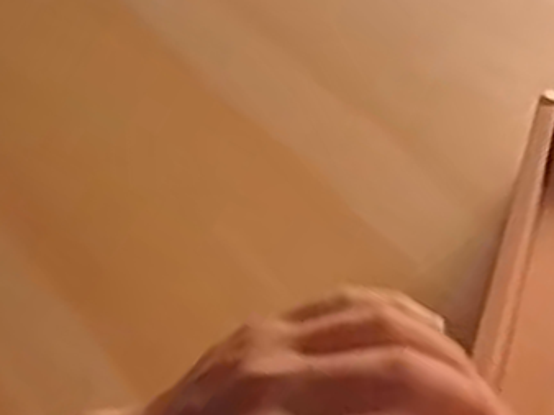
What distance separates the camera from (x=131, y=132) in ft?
2.790

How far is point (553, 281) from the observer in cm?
58.9

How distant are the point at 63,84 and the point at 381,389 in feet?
1.563

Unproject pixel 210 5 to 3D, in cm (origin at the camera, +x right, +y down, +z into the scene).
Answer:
(-4.6, -14.1, 83.7)

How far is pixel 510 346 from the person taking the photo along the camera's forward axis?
0.562m

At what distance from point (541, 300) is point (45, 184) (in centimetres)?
39.3

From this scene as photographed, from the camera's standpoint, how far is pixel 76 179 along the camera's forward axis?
850 mm

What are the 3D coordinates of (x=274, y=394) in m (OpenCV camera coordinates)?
(-0.001, 0.064, 0.421)

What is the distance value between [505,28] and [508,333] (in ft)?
0.991

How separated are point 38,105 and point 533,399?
429 millimetres

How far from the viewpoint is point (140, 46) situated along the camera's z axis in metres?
0.839

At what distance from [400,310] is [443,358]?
2.6 centimetres

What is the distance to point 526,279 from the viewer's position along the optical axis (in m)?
0.591

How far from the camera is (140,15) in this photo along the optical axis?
83.2 centimetres

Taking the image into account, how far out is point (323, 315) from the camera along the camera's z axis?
454mm

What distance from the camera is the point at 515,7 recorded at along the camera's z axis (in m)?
0.805

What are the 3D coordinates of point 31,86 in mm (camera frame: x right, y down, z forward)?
(-171, -85, 828)

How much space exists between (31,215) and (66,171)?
4.1 cm
